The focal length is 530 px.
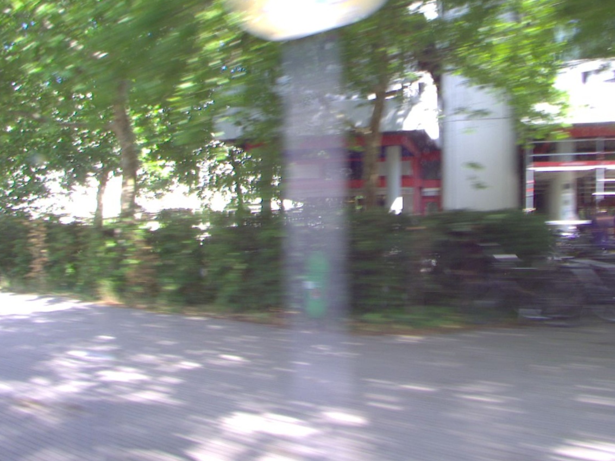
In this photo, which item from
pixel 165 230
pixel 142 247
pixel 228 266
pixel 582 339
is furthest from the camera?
pixel 165 230

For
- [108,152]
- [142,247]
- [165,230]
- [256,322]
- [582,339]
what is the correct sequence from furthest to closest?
[108,152], [165,230], [142,247], [256,322], [582,339]

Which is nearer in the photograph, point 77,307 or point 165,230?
point 77,307

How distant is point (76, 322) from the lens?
9008 millimetres

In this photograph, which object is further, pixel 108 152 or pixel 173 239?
pixel 108 152

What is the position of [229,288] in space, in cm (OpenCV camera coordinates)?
(-133, 96, 949)

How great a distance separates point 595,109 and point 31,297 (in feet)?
38.3

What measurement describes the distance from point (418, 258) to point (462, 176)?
18.0 meters

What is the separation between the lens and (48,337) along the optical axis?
7748 millimetres

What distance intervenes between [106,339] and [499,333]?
5.25m

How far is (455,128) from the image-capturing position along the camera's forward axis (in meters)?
25.0

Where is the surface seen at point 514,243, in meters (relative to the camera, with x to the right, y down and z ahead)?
(3.14, 0.19, 7.82)

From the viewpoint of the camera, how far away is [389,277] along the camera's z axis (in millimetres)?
8435

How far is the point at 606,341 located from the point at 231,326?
17.1ft

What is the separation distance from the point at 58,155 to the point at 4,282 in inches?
553

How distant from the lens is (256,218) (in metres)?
9.13

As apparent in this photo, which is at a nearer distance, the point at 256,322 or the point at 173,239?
the point at 256,322

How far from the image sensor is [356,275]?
907 cm

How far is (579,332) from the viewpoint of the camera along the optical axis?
22.6 ft

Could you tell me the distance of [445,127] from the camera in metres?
25.4

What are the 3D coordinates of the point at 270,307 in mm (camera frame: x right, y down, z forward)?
(-612, 1269, 9263)

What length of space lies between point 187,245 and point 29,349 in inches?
149

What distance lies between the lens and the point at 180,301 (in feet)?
35.0
